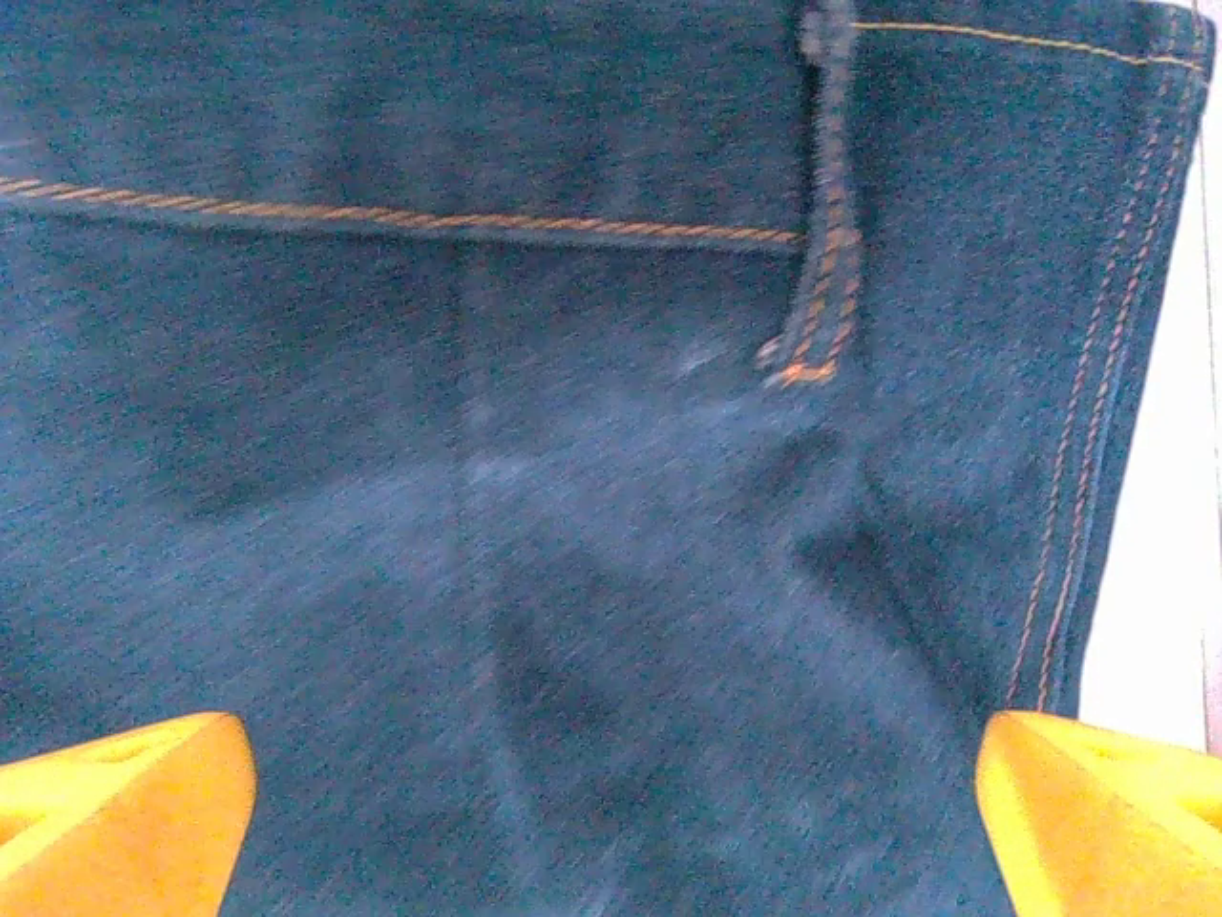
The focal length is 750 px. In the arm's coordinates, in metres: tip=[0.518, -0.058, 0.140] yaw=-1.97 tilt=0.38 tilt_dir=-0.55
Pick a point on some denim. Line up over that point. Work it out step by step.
Denim: at (579, 619)
Spot straight below the gripper: (591, 591)
Offset right in the image ≈ -0.003 m
Offset up in the image ≈ -0.007 m
Image right, in the arm's axes = (cos(yaw), sin(yaw)) = (cos(-1.97), sin(-1.97)) = (-0.389, -0.921)
Image up, in the arm's axes = (-sin(yaw), cos(yaw)) = (0.921, -0.389)
Move = offset right × image right + offset up × image up = -0.003 × (-0.389, -0.921) + (-0.007) × (0.921, -0.389) = (-0.005, 0.005) m
New position = tip + move = (0.518, -0.058) + (-0.005, 0.005) = (0.513, -0.053) m
Distance to move = √((-0.005)² + 0.005²) = 0.007 m
Lined up to begin with (within 0.02 m)? 0.007 < 0.02, so yes
